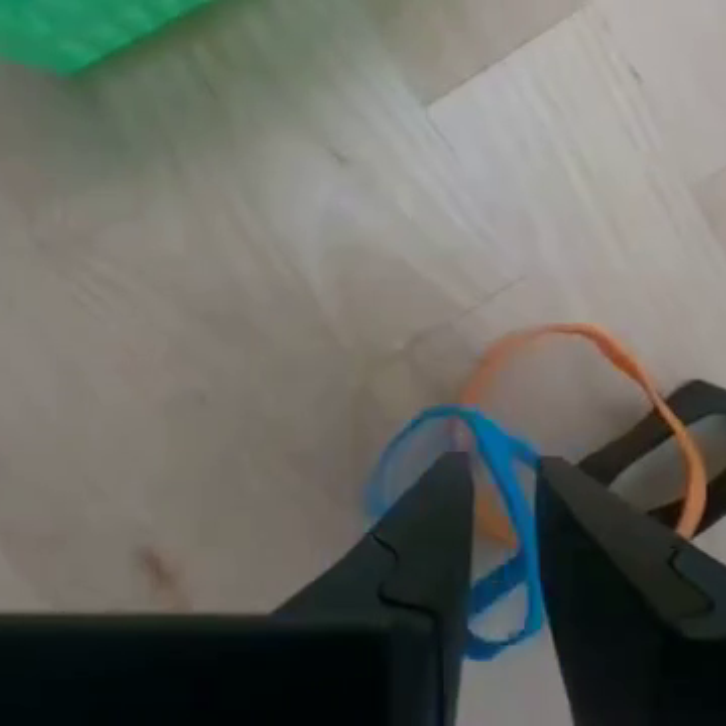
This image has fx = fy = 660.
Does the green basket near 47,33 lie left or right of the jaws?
Left
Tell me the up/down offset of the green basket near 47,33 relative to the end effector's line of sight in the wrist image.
7.0 centimetres up
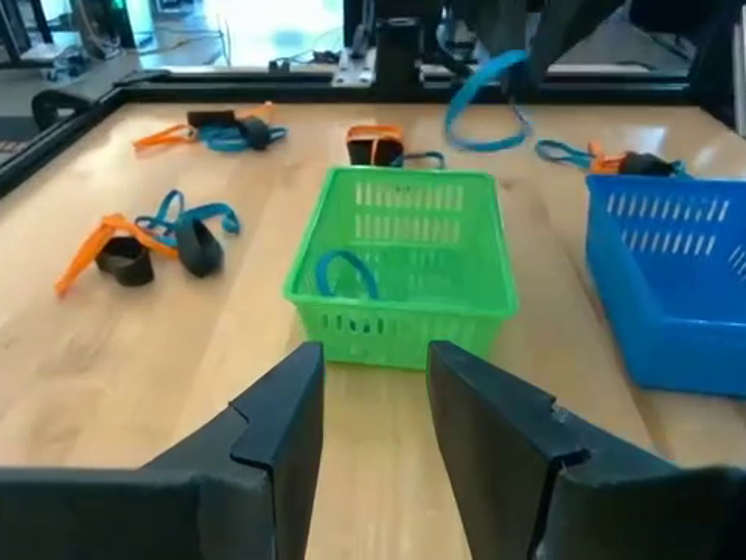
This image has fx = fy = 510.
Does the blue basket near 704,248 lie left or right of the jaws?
Right
